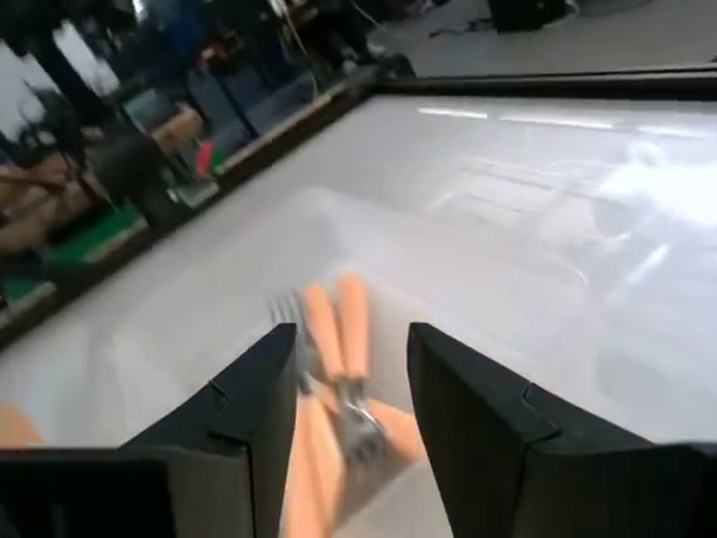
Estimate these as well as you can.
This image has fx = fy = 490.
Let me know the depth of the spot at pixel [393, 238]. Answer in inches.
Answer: 15.7 in.
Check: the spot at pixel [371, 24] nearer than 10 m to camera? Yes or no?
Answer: Yes.
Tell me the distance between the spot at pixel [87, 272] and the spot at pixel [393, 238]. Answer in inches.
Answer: 18.9 in.
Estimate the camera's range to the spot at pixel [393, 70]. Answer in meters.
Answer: 0.737 m.
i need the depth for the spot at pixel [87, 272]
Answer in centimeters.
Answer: 65.1 cm.
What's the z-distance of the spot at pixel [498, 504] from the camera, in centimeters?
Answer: 7.0 cm.
